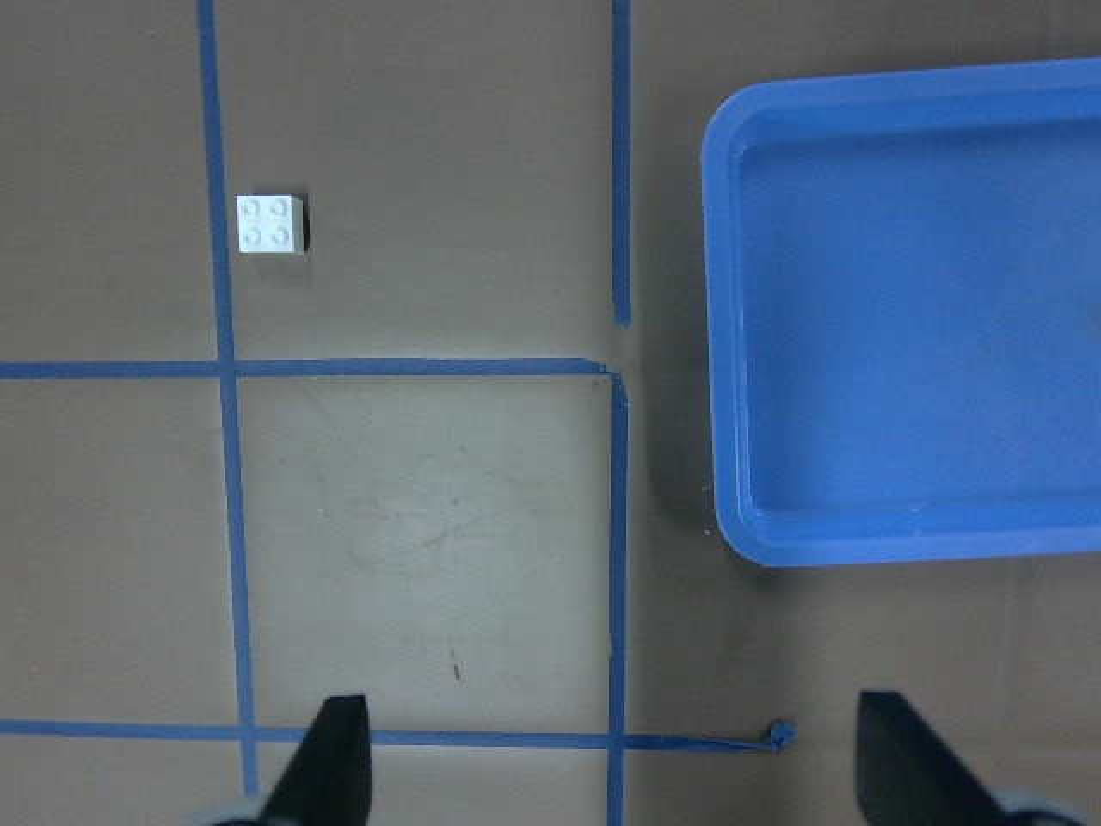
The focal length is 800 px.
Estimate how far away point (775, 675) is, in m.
0.499
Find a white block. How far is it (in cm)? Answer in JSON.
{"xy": [269, 219], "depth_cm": 46.7}
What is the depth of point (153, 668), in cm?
51.9
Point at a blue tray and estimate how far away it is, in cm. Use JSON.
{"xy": [904, 222], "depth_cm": 45.7}
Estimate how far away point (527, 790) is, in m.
0.518
